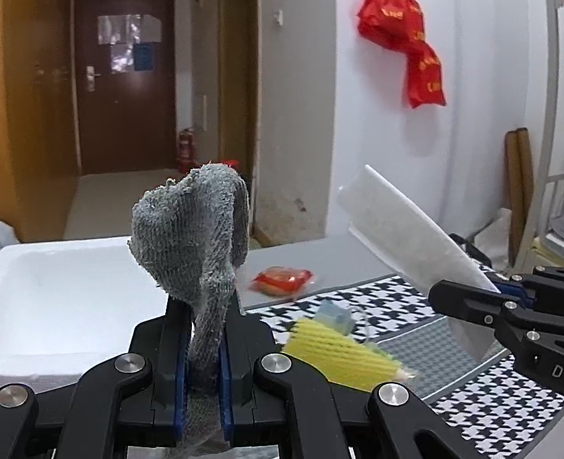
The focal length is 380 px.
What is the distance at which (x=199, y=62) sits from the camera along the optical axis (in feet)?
10.855

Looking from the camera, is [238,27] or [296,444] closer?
[296,444]

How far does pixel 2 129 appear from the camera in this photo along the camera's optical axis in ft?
3.500

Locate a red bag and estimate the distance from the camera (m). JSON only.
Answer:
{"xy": [402, 25], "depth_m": 1.331}

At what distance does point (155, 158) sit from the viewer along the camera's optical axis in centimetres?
380.5

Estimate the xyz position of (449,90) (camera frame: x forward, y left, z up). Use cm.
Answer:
(172.6, -88.5, 66.7)

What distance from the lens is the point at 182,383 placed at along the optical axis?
74 mm

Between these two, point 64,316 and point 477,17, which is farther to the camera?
point 477,17

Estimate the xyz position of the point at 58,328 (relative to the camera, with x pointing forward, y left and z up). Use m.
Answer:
(0.315, 0.210, -0.102)

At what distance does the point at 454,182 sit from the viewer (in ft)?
6.479

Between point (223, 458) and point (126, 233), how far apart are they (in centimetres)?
237.8

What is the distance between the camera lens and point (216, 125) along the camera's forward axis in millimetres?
2965

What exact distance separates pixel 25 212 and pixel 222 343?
1.596m

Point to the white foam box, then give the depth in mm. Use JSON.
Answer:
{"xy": [49, 304], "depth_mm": 302}

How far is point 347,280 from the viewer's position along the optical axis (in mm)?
600

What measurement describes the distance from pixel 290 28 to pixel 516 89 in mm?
1514

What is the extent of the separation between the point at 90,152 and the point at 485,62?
3.575 m

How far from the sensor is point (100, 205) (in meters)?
2.805

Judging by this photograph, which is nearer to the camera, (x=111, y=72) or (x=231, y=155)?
(x=231, y=155)

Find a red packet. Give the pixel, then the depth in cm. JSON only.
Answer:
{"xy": [282, 282], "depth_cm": 54.7}

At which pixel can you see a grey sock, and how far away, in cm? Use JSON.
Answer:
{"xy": [198, 242], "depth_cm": 8.5}

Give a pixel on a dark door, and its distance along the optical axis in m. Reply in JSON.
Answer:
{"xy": [127, 69], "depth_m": 3.331}
